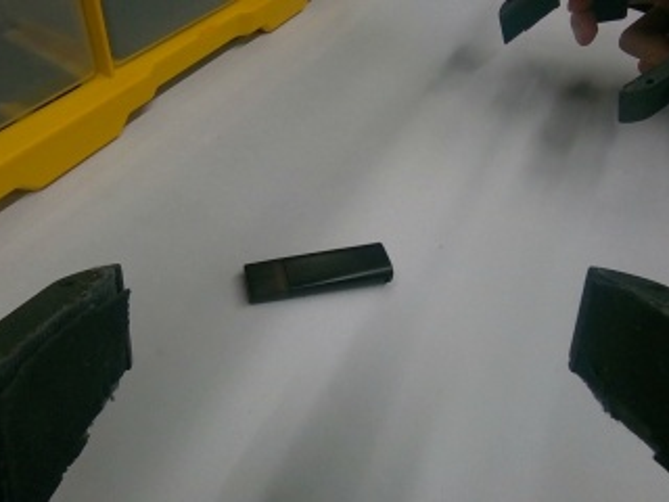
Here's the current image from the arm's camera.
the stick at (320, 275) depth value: 7.3 in
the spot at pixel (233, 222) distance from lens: 8.1 in
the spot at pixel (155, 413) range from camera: 5.8 in
